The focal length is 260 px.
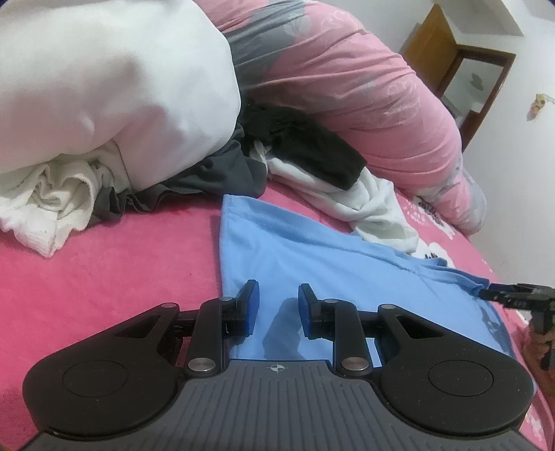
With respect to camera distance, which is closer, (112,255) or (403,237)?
(112,255)

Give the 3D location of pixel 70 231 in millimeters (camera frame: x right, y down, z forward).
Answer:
(-127, 1, 122)

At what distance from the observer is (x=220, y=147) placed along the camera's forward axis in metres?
0.206

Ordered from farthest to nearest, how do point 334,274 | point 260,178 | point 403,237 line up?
point 403,237 > point 260,178 > point 334,274

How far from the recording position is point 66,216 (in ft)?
0.403

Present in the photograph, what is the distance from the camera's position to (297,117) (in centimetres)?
30.2

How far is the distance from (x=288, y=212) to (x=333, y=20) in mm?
353

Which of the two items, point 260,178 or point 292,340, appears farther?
point 260,178

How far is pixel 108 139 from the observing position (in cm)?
12.8

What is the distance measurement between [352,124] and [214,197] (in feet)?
1.110

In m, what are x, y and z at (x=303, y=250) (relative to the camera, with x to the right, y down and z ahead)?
(0.021, 0.017, 0.212)

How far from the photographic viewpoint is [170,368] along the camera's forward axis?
5.7 centimetres

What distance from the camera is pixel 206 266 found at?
0.164 meters

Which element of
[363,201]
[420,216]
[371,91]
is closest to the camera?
[363,201]

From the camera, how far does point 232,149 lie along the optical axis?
22.0cm

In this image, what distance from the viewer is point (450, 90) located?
2.027 metres

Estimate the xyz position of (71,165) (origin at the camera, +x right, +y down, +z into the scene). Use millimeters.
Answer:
(-134, -42, 126)

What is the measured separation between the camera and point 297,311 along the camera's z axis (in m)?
0.159

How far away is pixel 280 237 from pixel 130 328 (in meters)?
0.149

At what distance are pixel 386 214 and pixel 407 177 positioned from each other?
0.320 metres

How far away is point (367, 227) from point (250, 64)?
11.06 inches

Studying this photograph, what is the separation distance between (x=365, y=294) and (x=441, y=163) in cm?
52.5

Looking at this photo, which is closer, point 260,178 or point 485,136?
point 260,178
